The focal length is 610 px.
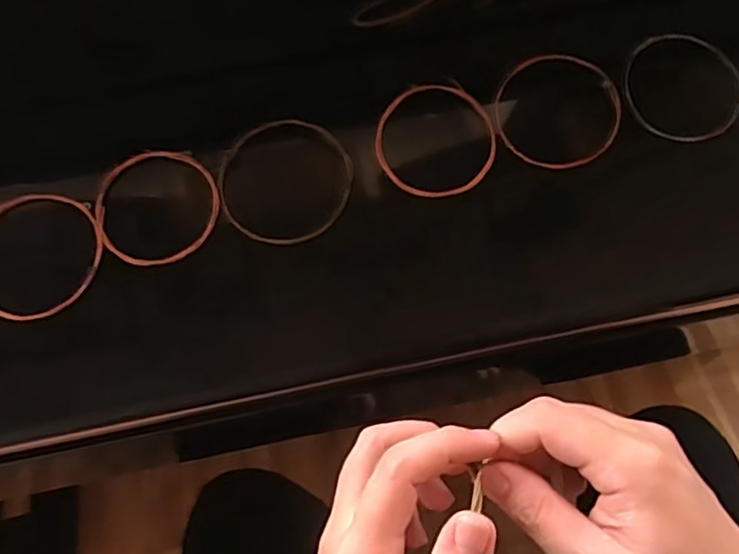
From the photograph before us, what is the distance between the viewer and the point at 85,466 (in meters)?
1.128

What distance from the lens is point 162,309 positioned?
83.80 inches

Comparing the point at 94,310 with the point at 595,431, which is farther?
the point at 94,310

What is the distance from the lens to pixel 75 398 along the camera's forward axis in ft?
6.925

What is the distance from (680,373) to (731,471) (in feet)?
1.750

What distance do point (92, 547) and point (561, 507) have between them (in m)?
1.021

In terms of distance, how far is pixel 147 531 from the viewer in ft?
3.517

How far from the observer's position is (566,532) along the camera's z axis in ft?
0.744

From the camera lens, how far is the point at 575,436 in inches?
8.85

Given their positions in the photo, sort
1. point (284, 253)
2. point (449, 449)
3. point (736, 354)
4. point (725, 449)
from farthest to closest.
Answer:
point (284, 253) → point (736, 354) → point (725, 449) → point (449, 449)

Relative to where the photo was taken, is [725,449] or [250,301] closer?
[725,449]

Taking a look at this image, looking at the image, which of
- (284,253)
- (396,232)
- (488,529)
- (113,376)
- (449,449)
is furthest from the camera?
(113,376)

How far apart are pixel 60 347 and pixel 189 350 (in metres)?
0.398

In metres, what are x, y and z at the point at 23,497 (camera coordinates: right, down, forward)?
(-0.579, 0.370, 1.074)

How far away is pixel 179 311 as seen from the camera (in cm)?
210.4

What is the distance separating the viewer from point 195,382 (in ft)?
7.353

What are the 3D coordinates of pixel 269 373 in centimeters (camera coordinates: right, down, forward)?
(-31.6, 31.0, 198.8)

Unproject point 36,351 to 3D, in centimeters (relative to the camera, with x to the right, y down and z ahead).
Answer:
(-105.6, 23.6, 203.4)

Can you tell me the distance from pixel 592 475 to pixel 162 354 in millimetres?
2153

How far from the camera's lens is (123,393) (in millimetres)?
2204

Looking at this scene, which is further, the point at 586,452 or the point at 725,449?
the point at 725,449

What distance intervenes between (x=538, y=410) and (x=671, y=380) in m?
0.952
